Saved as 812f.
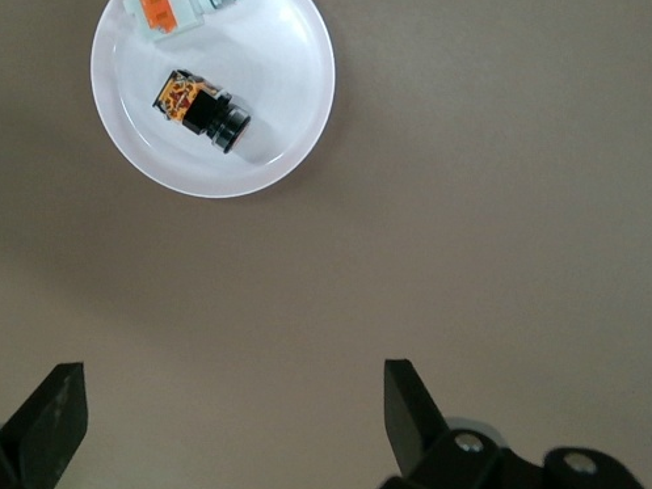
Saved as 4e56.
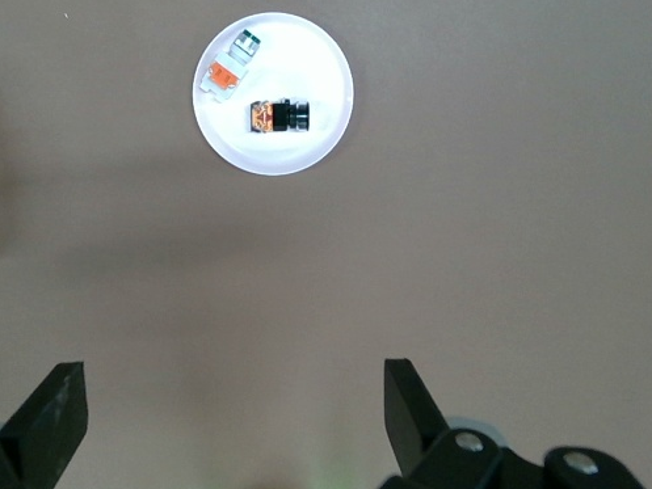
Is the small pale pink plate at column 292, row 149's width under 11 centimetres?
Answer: no
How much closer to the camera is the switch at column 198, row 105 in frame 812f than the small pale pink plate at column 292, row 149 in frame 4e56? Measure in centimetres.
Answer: 23.4 centimetres
